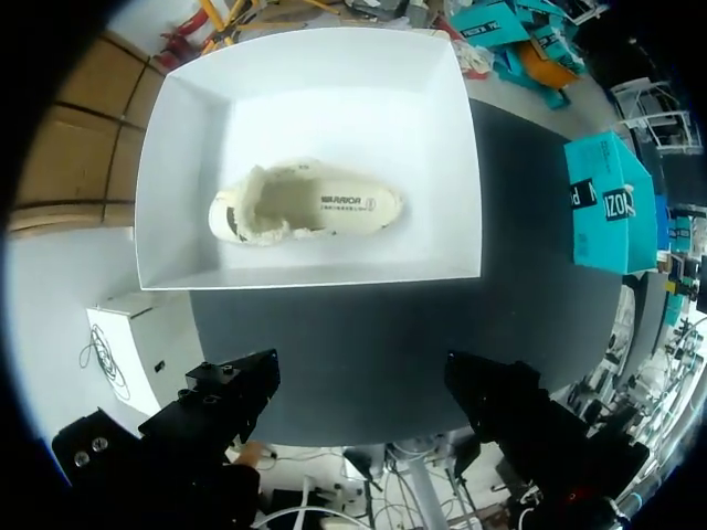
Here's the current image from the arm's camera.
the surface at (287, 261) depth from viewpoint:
33.0 centimetres
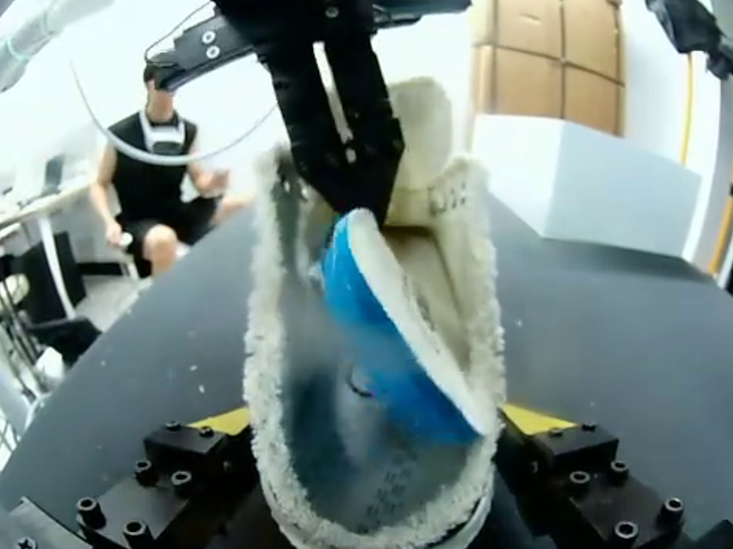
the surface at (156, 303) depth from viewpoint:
21.1 centimetres
